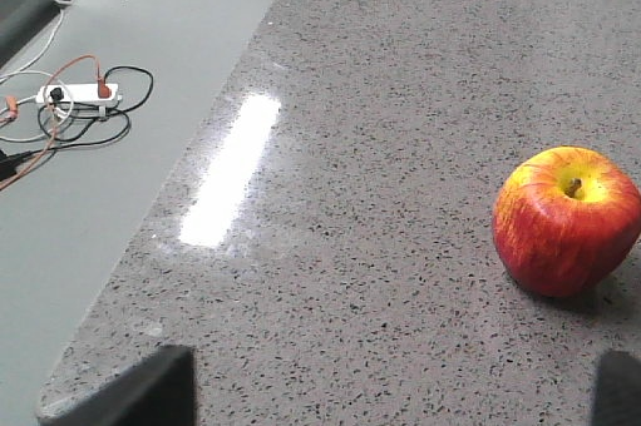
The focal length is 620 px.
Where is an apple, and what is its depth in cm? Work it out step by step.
Position in the image: (570, 214)
Endpoints: (510, 274), (616, 168)
Size in pixels = √((616 − 510)² + (274 − 168)²) = 150 px
Actual size ≈ 7.3 cm
Distance from the camera = focal length × actual size / size in pixels = 620 × 7.3 / 150 = 30.2 cm
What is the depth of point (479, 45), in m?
0.505
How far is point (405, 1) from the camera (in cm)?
54.9
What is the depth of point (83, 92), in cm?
178.0
